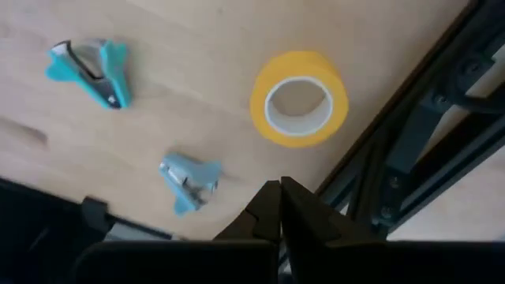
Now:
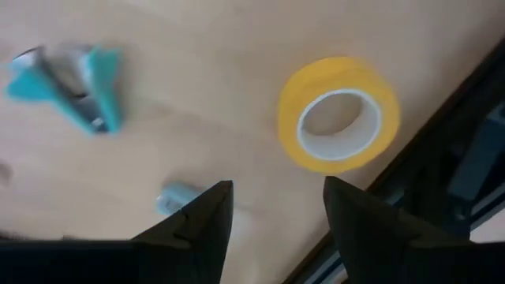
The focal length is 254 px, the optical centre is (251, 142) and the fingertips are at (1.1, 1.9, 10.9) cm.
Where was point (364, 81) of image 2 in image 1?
[319, 71]
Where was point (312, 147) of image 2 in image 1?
[276, 123]
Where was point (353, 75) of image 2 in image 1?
[310, 65]
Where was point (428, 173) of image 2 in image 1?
[376, 151]
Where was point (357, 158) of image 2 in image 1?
[313, 136]
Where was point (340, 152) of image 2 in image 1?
[299, 129]
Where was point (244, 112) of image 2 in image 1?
[227, 94]
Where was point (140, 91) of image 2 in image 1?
[145, 75]
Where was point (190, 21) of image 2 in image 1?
[184, 20]
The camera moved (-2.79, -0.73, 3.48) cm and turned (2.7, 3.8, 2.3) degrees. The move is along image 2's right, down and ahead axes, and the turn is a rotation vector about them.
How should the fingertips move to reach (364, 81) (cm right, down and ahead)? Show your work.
Same point in image 1: (319, 71)
Lens distortion: small
Corrected for the turn = (319, 71) rotated by (-2.7, -3.8, -2.3) degrees = (298, 82)
Parallax in x = 298 − 364 = -66 px
Pixels from centre = 298 − 251 = 47 px
Depth = (focal length × move right − pixels from centre × move ahead) / parallax = (254 × (-2.79) − 47 × 3.48) / (-66) = (-708.66 − 163.56) / (-66) = -872.22 / (-66) = 13.2 cm
Right of the camera = (x − centre x) × depth / focal length = (364 − 251) × 13.2 / 254 = 5.9 cm
Down from the camera = (y − centre y) × depth / focal length = (81 − 142) × 13.2 / 254 = -3.2 cm
Offset = (right, down, depth) − fingertips = (5.9, -3.2, 13.2) − (1.1, 1.9, 10.9) = (4.8, -5.1, 2.3) cm
If I closed now, would that point be between the fingertips? no
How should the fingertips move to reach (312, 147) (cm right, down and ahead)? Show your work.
Same point in image 1: (276, 123)
Lens distortion: small
Corrected for the turn = (276, 123) rotated by (-2.7, -3.8, -2.3) degrees = (259, 134)
Parallax in x = 259 − 312 = -53 px
Pixels from centre = 259 − 251 = 8 px
Depth = (focal length × move right − pixels from centre × move ahead) / parallax = (254 × (-2.79) − 8 × 3.48) / (-53) = (-708.66 − 27.84) / (-53) = -736.5 / (-53) = 13.9 cm
Right of the camera = (x − centre x) × depth / focal length = (312 − 251) × 13.9 / 254 = 3.3 cm
Down from the camera = (y − centre y) × depth / focal length = (147 − 142) × 13.9 / 254 = 0.3 cm
Offset = (right, down, depth) − fingertips = (3.3, 0.3, 13.9) − (1.1, 1.9, 10.9) = (2.2, -1.6, 3.0) cm
If I closed now, would that point be between the fingertips? no
